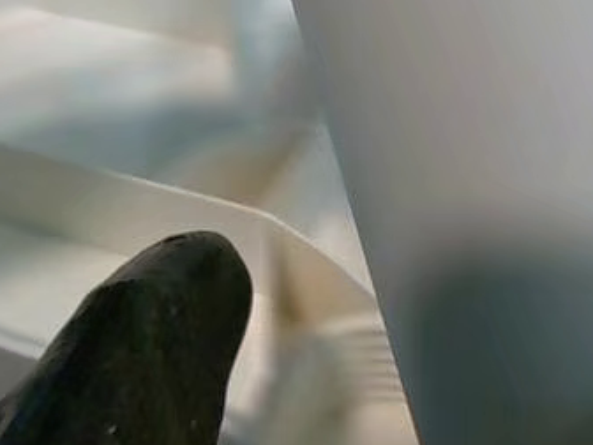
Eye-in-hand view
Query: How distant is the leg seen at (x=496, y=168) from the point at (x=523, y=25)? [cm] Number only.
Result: 1.3
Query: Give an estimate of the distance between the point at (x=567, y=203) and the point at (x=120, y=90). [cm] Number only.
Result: 21.7
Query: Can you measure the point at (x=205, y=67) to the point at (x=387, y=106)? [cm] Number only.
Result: 21.3
